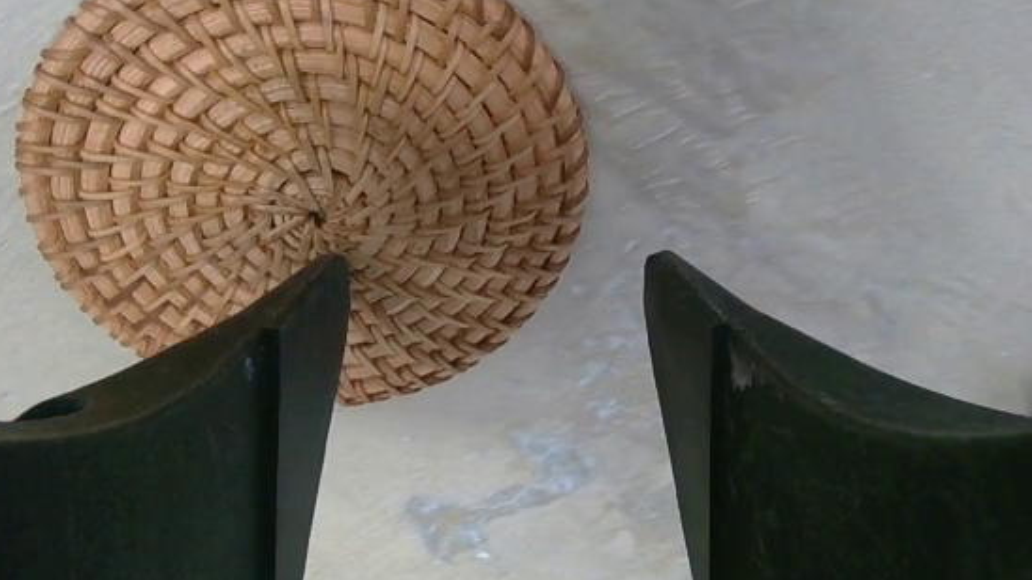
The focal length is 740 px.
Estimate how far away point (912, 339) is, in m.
0.200
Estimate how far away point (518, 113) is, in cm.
14.1
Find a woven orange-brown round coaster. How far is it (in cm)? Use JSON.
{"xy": [274, 100], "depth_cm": 13.3}
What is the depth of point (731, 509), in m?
0.094
